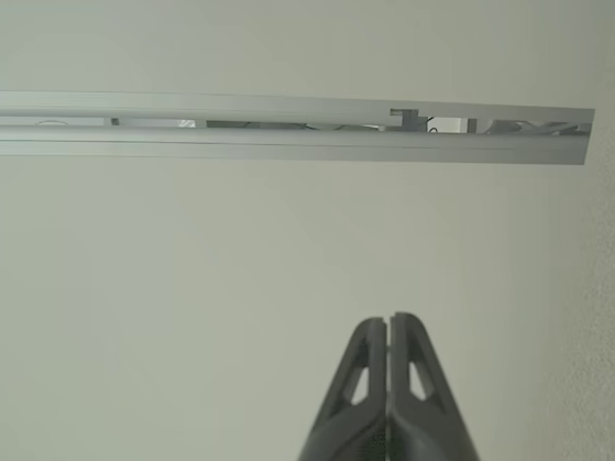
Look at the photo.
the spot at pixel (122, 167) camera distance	73.5 centimetres.
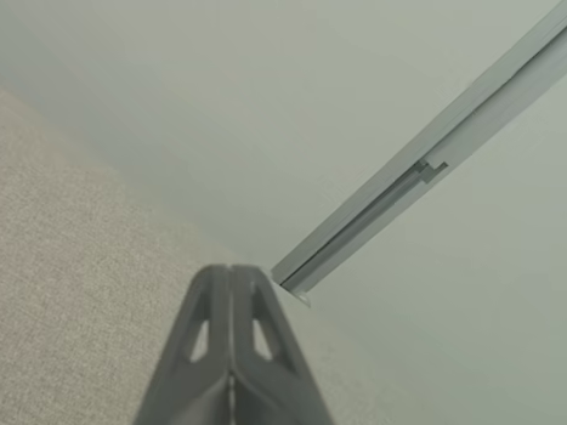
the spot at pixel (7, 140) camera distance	34.3 centimetres.
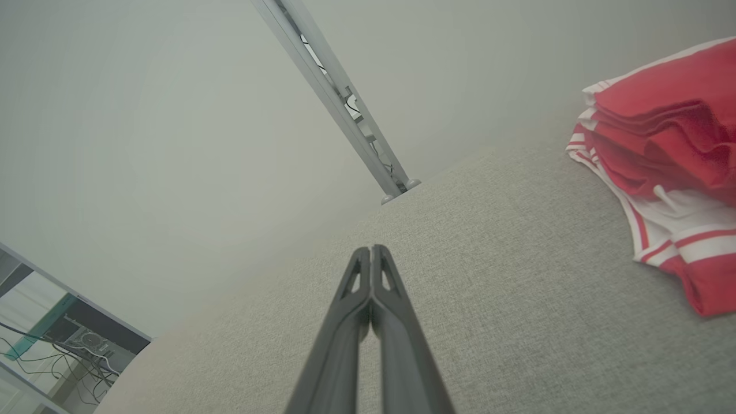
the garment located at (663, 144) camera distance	15.6 centimetres.
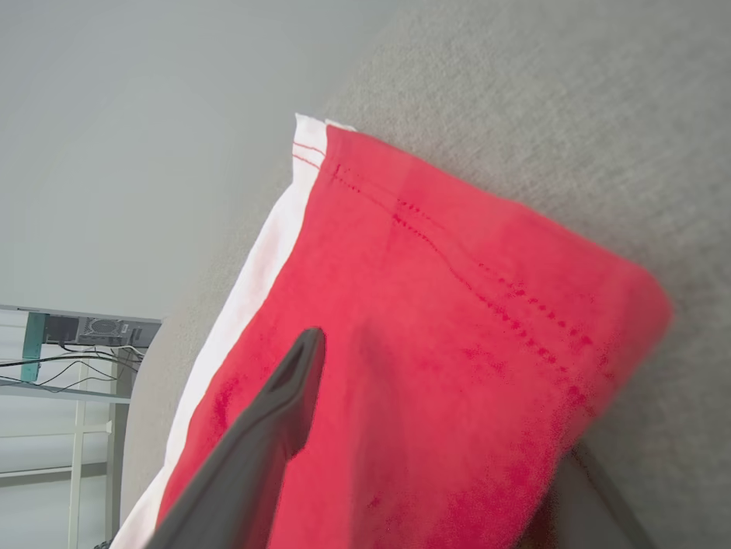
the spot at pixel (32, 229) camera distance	63.1 centimetres.
